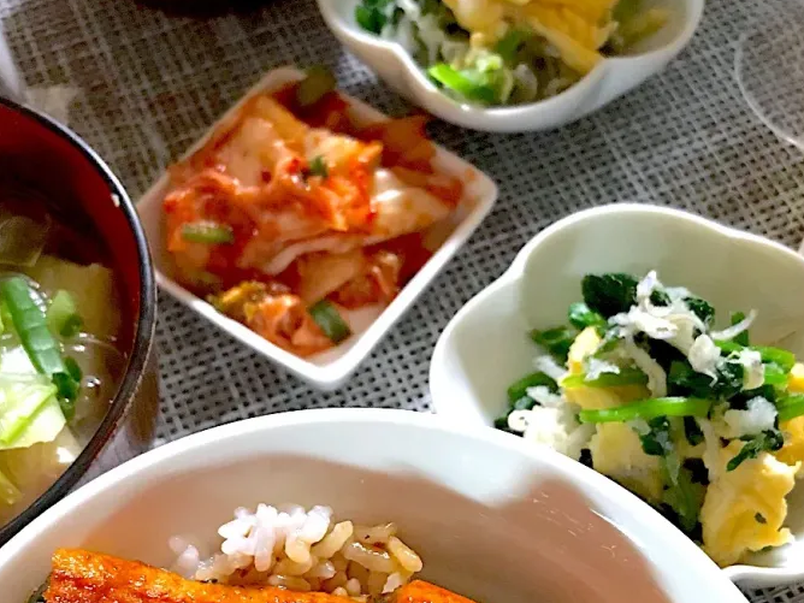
Operator: What gripper opening do I need for the square white plate located at 367,320?
Robot: 8.6 centimetres
